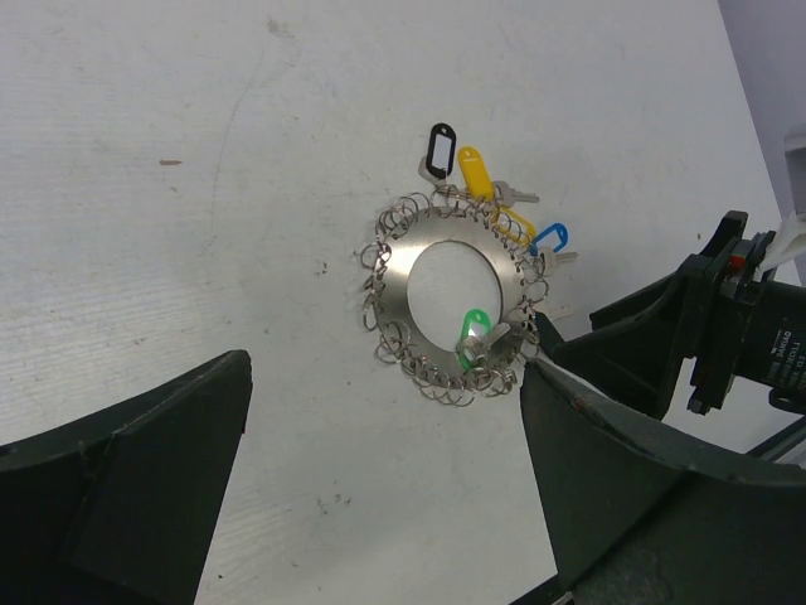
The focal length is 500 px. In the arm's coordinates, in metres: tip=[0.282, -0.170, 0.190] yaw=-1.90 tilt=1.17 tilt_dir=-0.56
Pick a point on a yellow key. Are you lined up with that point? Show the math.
Yellow key: pixel (476, 179)
Spot straight below the gripper: (261, 392)
Gap right in the picture ≈ 0.157 m
Gap up in the picture ≈ 0.174 m
Picture right, in the arm's axes = (cos(yaw), sin(yaw)) = (cos(-1.90), sin(-1.90)) = (-0.323, -0.946)
Picture up, in the arm's axes = (-sin(yaw), cos(yaw)) = (0.946, -0.323)
Move = gap right × picture right + gap up × picture up = 0.157 × (-0.323, -0.946) + 0.174 × (0.946, -0.323) = (0.114, -0.205) m
Goal = tip + move = (0.282, -0.170) + (0.114, -0.205) = (0.396, -0.375) m
Distance to move = √(0.114² + (-0.205)²) = 0.235 m
Lined up (within 0.02 m)? 0.235 ≥ 0.02, so no
